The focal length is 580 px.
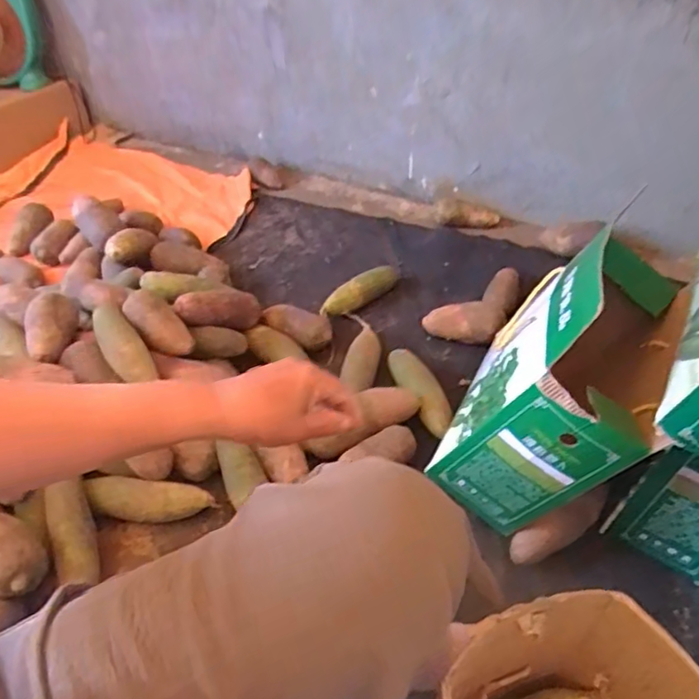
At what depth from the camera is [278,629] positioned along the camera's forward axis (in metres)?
0.310

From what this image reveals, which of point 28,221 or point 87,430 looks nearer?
point 87,430

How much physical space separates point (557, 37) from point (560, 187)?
29.1cm

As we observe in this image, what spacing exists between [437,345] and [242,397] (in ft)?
2.272

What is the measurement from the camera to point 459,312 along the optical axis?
1049 millimetres

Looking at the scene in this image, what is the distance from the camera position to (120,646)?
1.051ft

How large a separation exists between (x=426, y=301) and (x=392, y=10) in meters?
0.561

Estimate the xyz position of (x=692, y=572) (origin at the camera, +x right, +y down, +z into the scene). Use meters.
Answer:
(0.434, 0.281, 0.738)

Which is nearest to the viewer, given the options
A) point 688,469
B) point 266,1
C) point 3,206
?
point 688,469

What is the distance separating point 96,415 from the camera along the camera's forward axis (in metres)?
0.372

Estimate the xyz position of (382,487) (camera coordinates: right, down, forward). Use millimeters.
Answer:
(18, 78, 329)

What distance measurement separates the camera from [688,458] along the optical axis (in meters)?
0.636

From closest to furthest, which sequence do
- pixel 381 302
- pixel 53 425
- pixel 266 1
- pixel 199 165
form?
1. pixel 53 425
2. pixel 381 302
3. pixel 266 1
4. pixel 199 165

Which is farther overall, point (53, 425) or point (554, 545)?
point (554, 545)

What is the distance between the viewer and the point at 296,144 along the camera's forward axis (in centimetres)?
148.2

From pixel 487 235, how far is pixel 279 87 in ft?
1.992

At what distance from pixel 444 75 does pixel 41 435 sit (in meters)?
1.092

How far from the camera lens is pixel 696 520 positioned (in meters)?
0.687

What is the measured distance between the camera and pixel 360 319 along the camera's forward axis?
1105 mm

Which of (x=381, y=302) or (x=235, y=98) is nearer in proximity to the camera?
(x=381, y=302)

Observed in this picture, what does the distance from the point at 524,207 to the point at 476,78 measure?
0.943 ft

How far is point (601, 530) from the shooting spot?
78.9 centimetres

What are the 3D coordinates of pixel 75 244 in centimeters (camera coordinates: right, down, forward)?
(-57.5, -22.1, 122.7)
